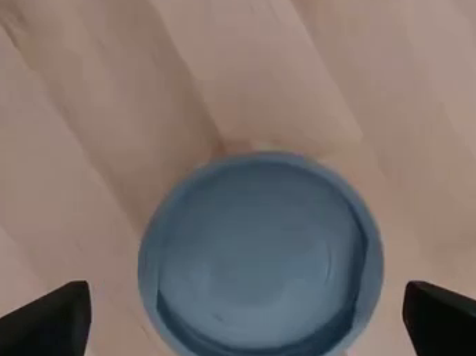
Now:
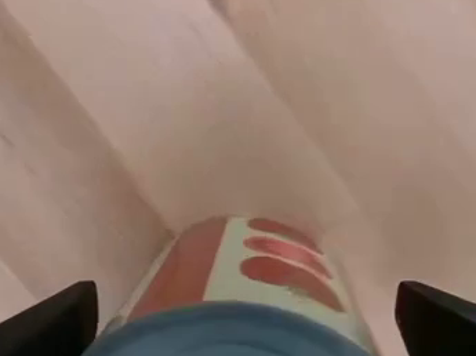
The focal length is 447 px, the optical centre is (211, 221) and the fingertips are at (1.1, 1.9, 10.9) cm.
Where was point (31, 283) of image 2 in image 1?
[104, 171]
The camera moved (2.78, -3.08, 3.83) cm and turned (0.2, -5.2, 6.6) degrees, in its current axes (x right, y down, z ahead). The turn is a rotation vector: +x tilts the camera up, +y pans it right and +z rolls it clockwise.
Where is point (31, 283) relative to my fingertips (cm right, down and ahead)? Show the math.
Same point in image 1: (104, 171)
Lens distortion: small
Without the rotation = (104, 171) rotated by (-0.2, 5.2, -6.6) degrees = (141, 184)
Shift in x = 141 - 31 = 110 px
Pixels from centre = 141 - 211 = -70 px
Depth = (focal length × move right - pixels from centre × move ahead) / shift = (447 × 2.78 - (-70) × 3.83) / 110 = (1242.66 - (-268.1)) / 110 = 1510.76 / 110 = 13.7 cm
Right of the camera = (x - centre x) × depth / focal length = (31 - 211) × 13.7 / 447 = -5.5 cm
Down from the camera = (y - centre y) × depth / focal length = (283 - 221) × 13.7 / 447 = 1.9 cm
Offset = (right, down, depth) - fingertips = (-5.5, 1.9, 13.7) - (1.1, 1.9, 10.9) = (-6.6, 0.0, 2.8) cm
Between the fingers? no
